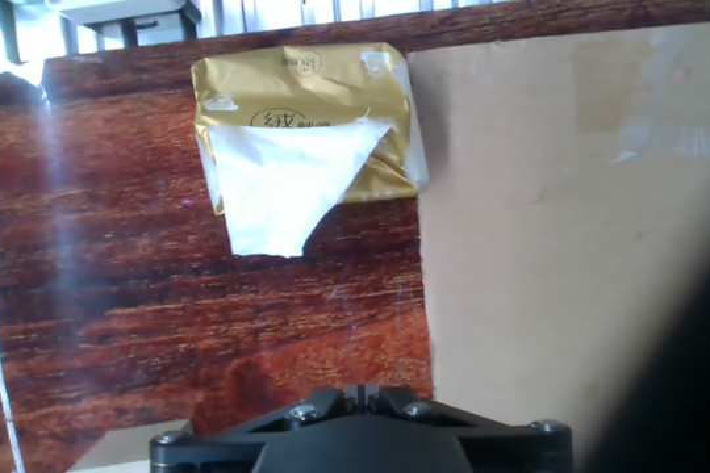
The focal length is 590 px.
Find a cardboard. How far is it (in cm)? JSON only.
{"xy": [588, 129], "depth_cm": 39.2}
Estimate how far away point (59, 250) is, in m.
0.401
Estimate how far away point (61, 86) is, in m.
0.393
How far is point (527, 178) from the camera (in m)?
0.394
